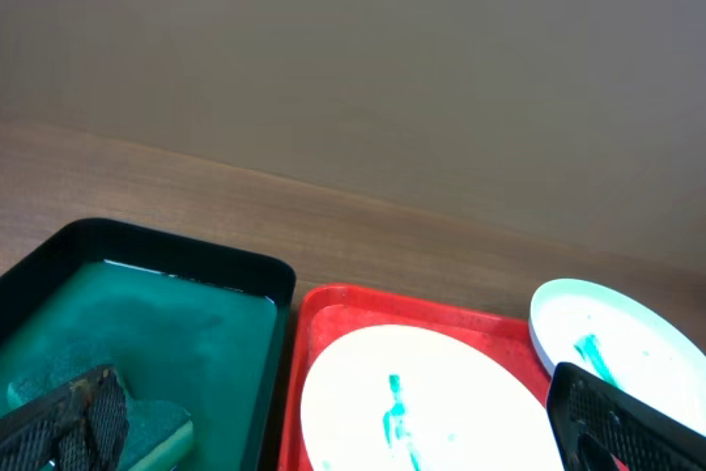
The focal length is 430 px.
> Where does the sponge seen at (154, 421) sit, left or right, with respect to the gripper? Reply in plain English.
Going by the photo, left.
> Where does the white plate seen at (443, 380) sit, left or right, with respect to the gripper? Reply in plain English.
Going by the photo, right.
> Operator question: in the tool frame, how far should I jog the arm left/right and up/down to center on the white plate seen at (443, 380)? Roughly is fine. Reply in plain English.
The gripper should go 8 cm to the right and 18 cm down.
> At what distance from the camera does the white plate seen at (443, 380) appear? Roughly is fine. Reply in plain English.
Looks like 34 cm.
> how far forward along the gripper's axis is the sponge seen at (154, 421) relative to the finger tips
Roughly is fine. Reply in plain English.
About 9 cm, forward only.
